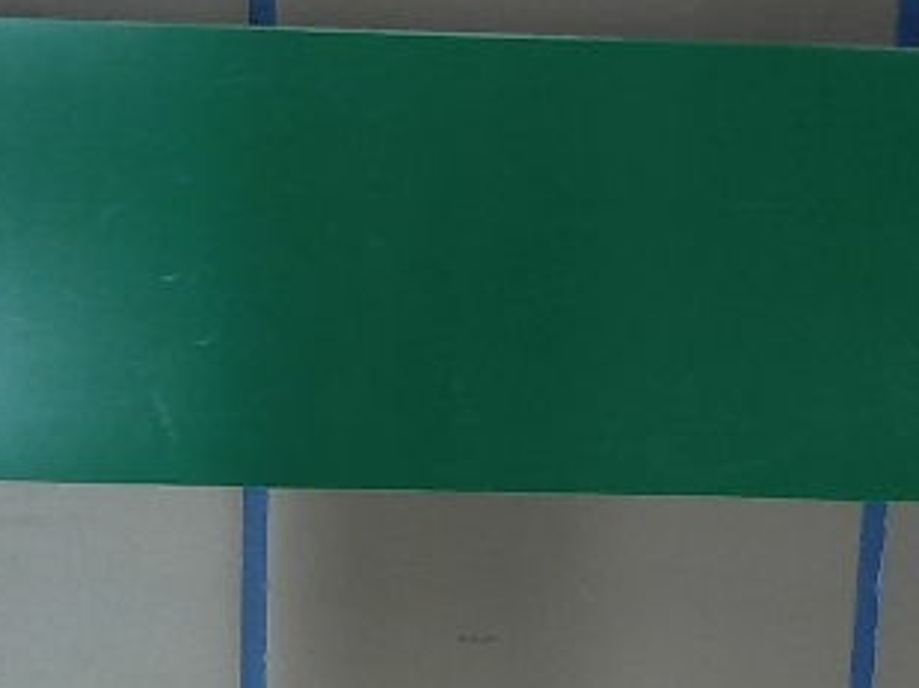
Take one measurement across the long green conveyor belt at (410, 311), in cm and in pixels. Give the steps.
Physical size ≈ 14.7 cm
Opposite edges: (407, 489), (416, 38)
Apparent size = √((416 − 407)² + (489 − 38)²) = 451 px
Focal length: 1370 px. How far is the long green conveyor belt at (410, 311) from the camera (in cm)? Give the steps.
Distance from the camera = focal length × physical size ÷ apparent size = 1370 × 14.7 ÷ 451 = 44.7 cm
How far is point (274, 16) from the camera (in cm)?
50.4
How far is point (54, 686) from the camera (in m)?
0.534
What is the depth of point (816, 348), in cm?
45.5
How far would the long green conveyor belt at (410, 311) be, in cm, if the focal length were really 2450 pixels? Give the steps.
Distance from the camera = focal length × physical size ÷ apparent size = 2450 × 14.7 ÷ 451 = 79.9 cm
